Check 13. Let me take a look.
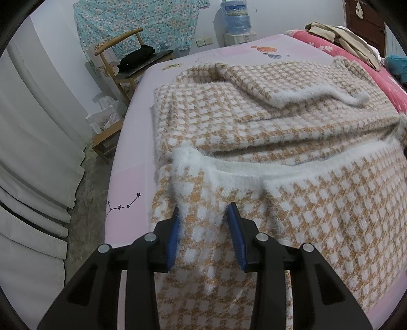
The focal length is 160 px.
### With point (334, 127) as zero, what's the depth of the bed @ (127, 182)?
70 mm

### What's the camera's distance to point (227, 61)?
316 mm

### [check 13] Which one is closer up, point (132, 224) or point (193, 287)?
point (193, 287)

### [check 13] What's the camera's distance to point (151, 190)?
159 mm

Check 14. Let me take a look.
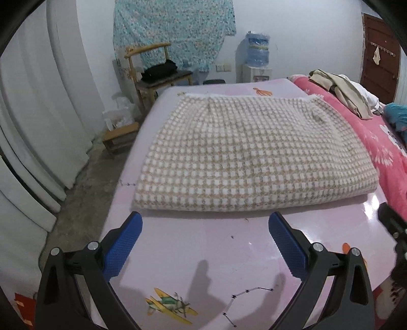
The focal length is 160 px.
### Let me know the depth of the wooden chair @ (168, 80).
971 mm

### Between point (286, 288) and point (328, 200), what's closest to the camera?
point (286, 288)

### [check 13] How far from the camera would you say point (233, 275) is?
88 mm

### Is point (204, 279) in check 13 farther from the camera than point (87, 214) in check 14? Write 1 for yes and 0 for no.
0

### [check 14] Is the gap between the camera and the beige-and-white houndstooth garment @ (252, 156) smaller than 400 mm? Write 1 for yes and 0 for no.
1

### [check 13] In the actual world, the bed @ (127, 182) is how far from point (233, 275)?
152 mm

